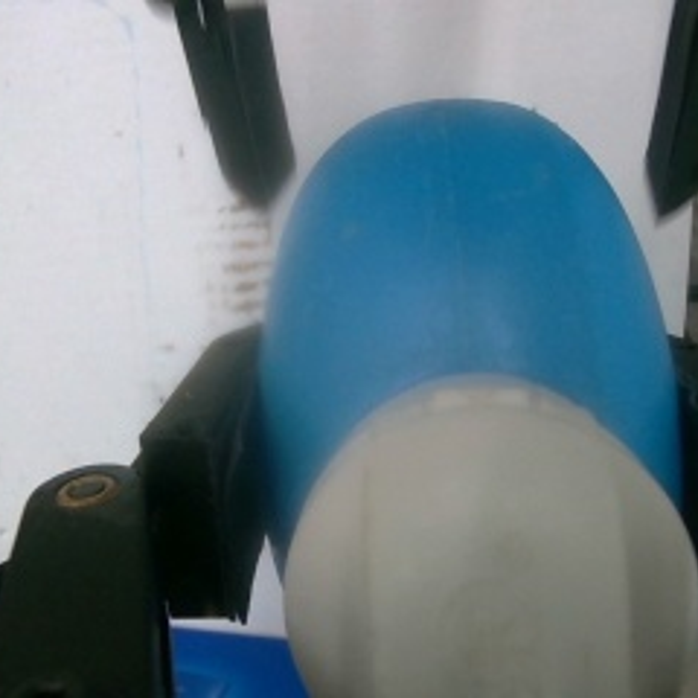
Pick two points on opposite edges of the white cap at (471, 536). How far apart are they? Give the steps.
Physical size ≈ 4.1 cm
Edge pixels: (295, 536), (687, 536)
Apparent size = 687 − 295 = 392 px
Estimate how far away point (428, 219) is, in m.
0.083
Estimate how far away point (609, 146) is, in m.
0.322
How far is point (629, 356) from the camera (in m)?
0.081
